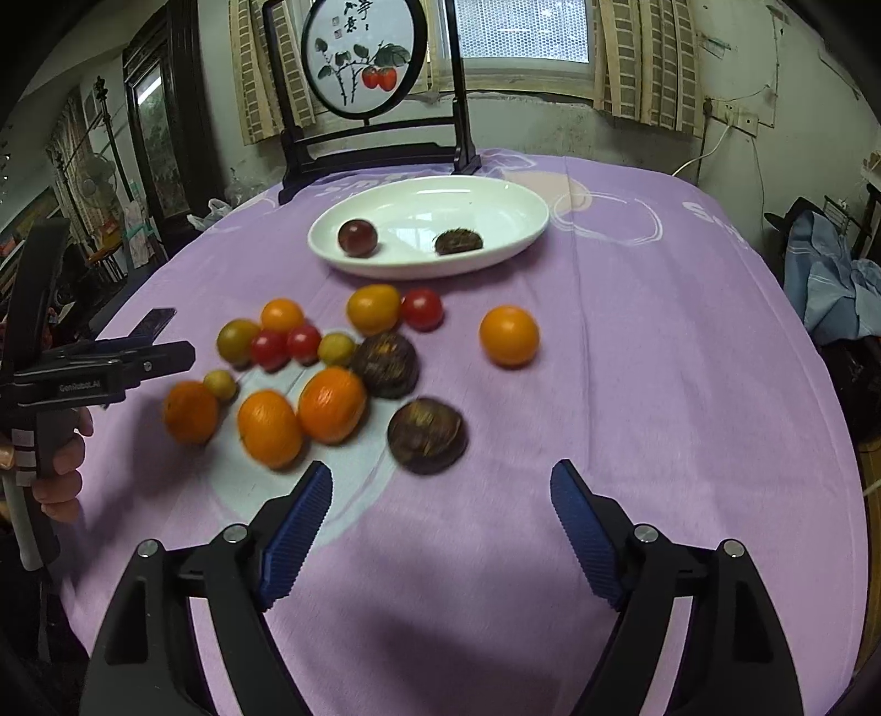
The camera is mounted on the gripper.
Grasp planning: width of the red tomato near (420, 307) (centimetres)? Return JSON. Answer: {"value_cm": 3.1}
I'd like to know the width of the dark brown fruit near (427, 433). Report lengths in centimetres. Return JSON. Answer: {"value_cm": 4.1}
Range to the white plate near (408, 212) (centimetres)? Return JSON. Answer: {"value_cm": 39.2}
Camera distance of the red tomato near (420, 307) (centimetres)? Return JSON. Answer: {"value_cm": 23.8}
